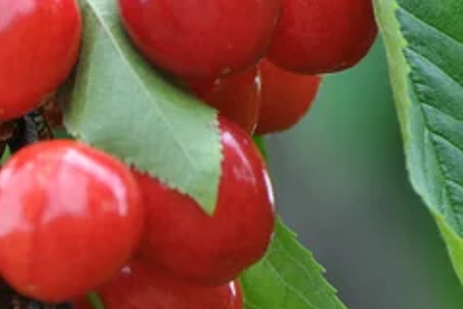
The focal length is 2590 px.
**Question:** Estimate the real-world distance between the green leaf at (124, 76) and the cherry at (218, 228). [cm] Leave out the unit.
**Answer:** 2.5

**Question:** Where along the depth axis is the cherry cluster, counting from the camera in cm? Leave out the unit.
**Answer:** 33.7

**Question:** What is the depth value of the cherry at (218, 228) in cm? Leave out the unit.
**Answer:** 35.3

**Question:** please estimate depth for the green leaf at (124, 76)
[cm] Leave out the unit.
**Answer:** 35.9

**Question:** depth from camera for the spot at pixel (85, 51)
[cm] Leave out the unit.
**Answer:** 36.7

**Question:** What's the camera's distance to the spot at pixel (33, 14) in cm? Leave out the unit.
**Answer:** 35.5

**Question:** Depth of the spot at pixel (62, 201) from the viewer in cm? Leave out the unit.
**Answer:** 33.6

**Question:** In this picture, how far from the camera is the spot at pixel (454, 78) in cm? Leave out the unit.
**Answer:** 39.3

